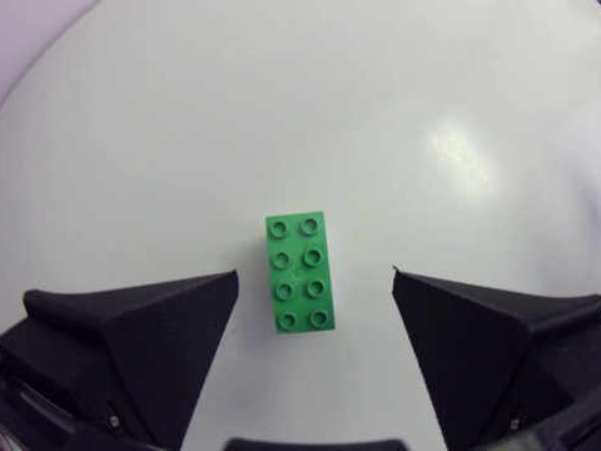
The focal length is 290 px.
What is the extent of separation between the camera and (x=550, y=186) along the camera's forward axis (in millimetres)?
190

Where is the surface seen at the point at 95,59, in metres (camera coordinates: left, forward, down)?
(0.270, 0.249, -0.205)

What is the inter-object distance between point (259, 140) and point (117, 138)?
0.494 ft

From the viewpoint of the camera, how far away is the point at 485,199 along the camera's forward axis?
0.195m

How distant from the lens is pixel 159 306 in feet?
0.215

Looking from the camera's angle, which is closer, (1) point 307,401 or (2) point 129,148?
(1) point 307,401

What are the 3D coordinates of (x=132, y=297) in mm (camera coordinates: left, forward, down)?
(44, 64, 20)

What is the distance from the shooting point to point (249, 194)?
0.210m

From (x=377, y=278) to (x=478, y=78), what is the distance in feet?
0.699

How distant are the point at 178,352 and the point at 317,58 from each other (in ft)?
0.791

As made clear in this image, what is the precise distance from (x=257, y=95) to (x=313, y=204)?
10.5cm

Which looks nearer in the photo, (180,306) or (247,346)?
(180,306)

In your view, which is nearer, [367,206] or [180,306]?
[180,306]

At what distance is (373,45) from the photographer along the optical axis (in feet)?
0.715

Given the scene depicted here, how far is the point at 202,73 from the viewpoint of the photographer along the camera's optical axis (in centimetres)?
22.7

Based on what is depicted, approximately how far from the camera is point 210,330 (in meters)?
0.096

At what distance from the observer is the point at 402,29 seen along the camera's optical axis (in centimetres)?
21.9

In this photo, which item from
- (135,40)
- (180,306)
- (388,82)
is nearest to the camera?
(180,306)

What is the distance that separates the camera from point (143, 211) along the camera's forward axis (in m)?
0.216

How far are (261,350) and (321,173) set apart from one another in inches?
5.46

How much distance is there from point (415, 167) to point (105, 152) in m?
0.284

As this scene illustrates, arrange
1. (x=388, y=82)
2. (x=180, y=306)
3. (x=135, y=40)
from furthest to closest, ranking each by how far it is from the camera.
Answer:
(x=135, y=40)
(x=388, y=82)
(x=180, y=306)

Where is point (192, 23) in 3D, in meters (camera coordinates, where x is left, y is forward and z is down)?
(0.123, 0.238, -0.219)
